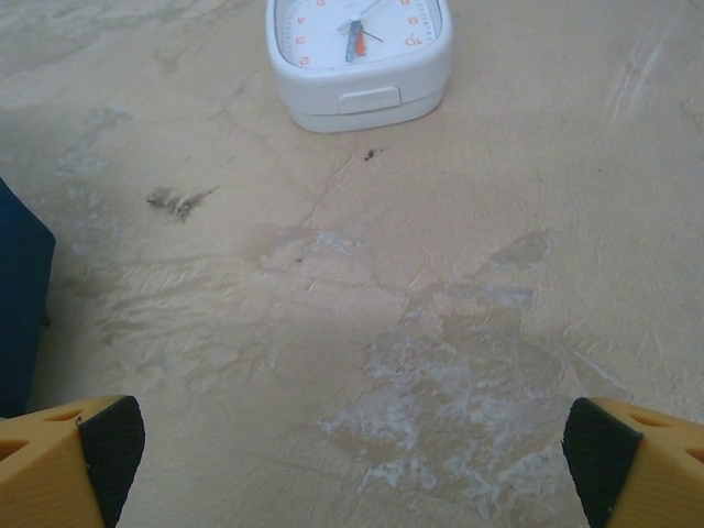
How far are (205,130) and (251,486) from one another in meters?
0.187

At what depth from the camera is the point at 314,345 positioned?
0.533 ft

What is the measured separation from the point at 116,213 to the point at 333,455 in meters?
0.157

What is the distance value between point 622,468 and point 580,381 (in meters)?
0.077

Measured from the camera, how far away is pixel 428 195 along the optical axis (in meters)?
0.199

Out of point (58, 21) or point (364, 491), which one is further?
point (58, 21)

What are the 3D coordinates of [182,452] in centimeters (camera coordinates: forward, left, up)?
(14.4, 5.8, -6.4)

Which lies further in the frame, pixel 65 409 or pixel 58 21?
pixel 58 21

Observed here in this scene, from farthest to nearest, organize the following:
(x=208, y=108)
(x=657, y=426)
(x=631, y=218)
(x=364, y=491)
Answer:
1. (x=208, y=108)
2. (x=631, y=218)
3. (x=364, y=491)
4. (x=657, y=426)

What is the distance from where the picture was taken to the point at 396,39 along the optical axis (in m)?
0.213

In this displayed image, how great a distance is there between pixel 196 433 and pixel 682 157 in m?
0.241

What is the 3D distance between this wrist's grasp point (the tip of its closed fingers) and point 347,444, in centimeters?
5.4

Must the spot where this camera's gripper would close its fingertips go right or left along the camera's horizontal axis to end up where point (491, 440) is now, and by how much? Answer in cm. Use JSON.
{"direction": "right", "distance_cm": 4.3}

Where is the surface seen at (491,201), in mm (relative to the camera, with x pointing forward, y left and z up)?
(194, -62, 28)

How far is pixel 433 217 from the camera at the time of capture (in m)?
0.192

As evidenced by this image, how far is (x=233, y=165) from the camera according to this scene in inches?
8.76

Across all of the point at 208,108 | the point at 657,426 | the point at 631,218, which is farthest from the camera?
the point at 208,108

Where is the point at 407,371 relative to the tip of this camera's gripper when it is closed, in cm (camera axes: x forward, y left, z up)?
(6.0, -1.8, -0.3)

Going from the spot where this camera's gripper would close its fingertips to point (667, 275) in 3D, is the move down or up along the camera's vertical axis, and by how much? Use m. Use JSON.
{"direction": "up", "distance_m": 0.031}

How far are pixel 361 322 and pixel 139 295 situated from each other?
96mm

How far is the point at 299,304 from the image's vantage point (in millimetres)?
173

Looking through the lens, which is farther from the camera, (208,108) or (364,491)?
(208,108)

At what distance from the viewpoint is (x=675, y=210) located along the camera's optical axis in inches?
7.21

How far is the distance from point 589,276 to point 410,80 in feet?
0.385

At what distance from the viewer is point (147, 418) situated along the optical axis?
0.498ft

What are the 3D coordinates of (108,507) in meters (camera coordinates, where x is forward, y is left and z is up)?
(0.084, 0.049, -0.048)

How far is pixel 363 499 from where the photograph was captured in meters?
0.132
